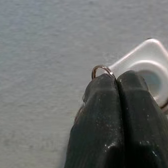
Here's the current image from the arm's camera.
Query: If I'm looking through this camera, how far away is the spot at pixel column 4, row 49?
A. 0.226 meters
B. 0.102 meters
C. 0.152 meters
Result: C
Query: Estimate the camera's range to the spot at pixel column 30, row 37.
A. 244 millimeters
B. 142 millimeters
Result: B
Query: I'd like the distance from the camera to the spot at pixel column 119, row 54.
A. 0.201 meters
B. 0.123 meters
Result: B
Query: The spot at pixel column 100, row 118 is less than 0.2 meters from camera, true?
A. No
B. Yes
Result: B
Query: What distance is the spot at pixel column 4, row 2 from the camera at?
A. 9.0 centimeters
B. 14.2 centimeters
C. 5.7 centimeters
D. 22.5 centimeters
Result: B
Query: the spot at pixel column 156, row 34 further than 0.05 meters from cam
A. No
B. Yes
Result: B
